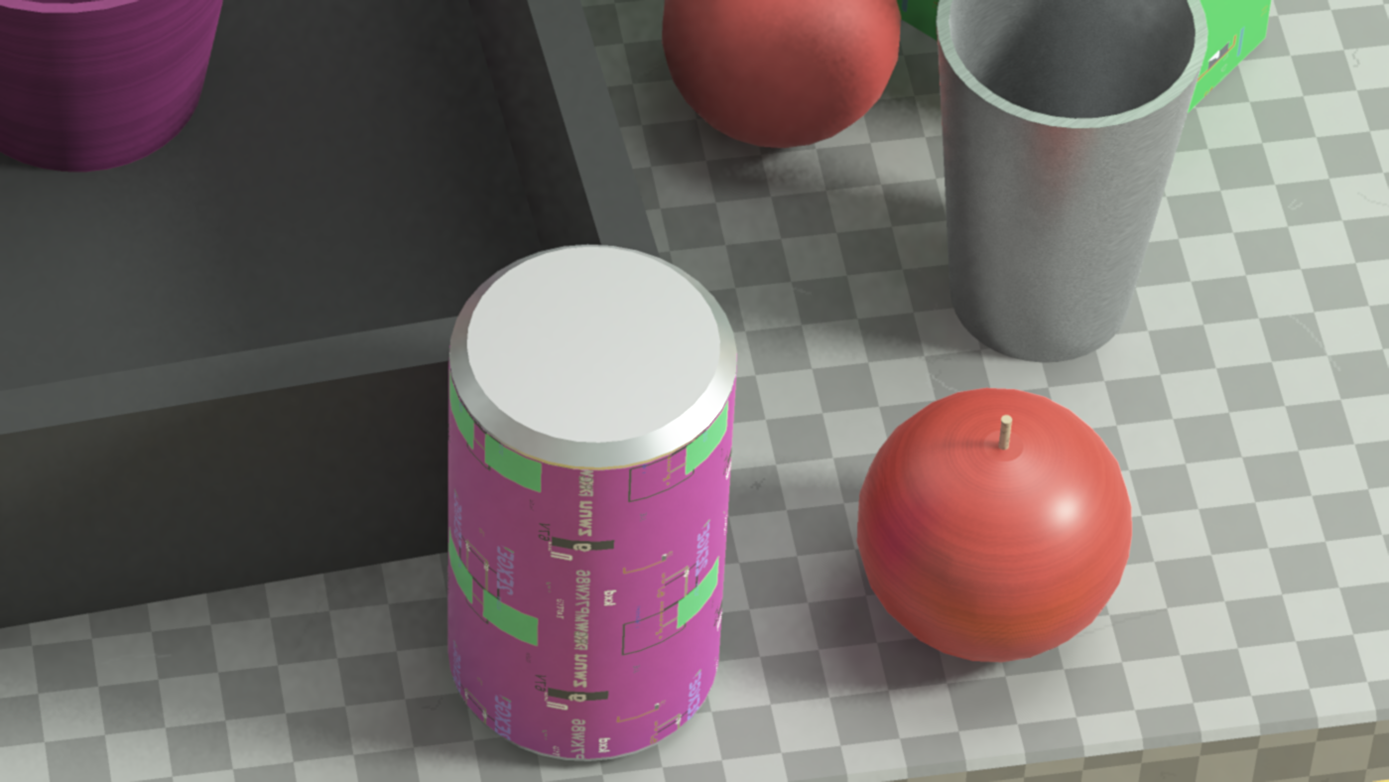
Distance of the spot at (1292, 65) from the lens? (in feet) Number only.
5.3
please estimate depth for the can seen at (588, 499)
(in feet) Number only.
4.5
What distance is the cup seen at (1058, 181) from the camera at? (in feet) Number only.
4.9
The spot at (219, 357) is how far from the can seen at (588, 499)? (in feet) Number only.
0.4
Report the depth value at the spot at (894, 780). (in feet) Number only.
4.8
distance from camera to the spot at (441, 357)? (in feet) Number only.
4.7
